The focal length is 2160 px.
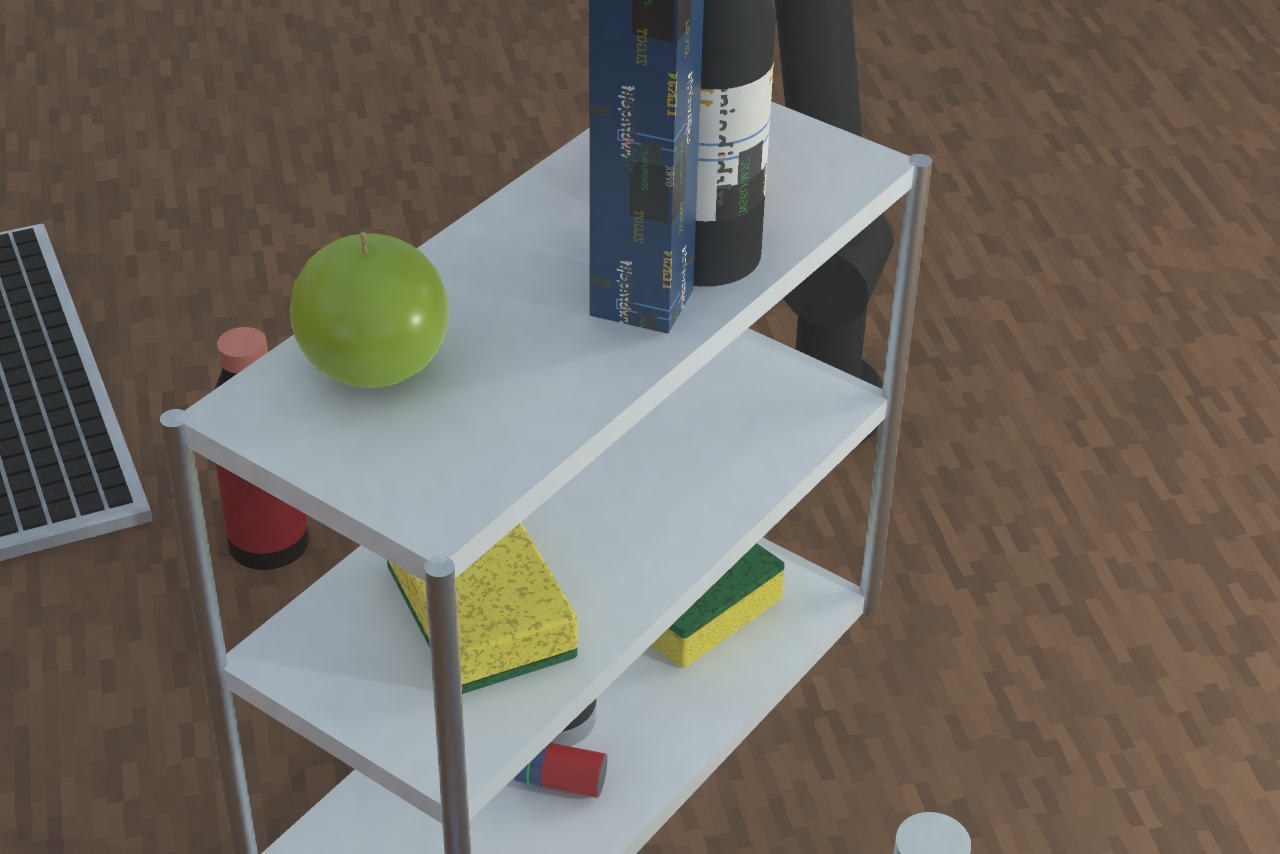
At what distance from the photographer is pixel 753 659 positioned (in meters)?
1.34

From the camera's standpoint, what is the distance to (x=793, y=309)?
1451 millimetres

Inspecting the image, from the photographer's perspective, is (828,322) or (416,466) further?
(828,322)

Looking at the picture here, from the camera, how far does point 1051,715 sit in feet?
4.37

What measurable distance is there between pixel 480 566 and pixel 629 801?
8.32 inches

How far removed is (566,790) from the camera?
125.1cm

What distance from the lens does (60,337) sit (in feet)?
5.17

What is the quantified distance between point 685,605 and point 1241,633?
42.9cm

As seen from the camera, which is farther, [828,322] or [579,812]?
[828,322]

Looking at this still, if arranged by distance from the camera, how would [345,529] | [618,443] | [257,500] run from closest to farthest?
[345,529] < [618,443] < [257,500]

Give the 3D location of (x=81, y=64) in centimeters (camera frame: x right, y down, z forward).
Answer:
(-49.1, -31.9, 189.9)

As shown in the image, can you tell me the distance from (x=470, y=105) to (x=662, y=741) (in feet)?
2.46

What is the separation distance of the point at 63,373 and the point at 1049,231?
0.77 m

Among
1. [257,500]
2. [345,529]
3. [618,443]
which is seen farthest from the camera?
[257,500]

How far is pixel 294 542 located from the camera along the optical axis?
141.7cm

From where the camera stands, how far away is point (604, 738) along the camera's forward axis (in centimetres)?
129.3

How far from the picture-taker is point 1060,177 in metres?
1.78

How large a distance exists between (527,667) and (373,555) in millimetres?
123

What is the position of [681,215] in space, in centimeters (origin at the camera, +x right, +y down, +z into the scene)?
(2.0, -10.1, 102.7)

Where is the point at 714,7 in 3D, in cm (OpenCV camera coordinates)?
(3.4, -19.3, 99.1)

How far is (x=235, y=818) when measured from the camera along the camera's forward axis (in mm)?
1181

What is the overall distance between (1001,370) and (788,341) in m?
0.16

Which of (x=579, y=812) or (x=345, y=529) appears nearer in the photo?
(x=345, y=529)
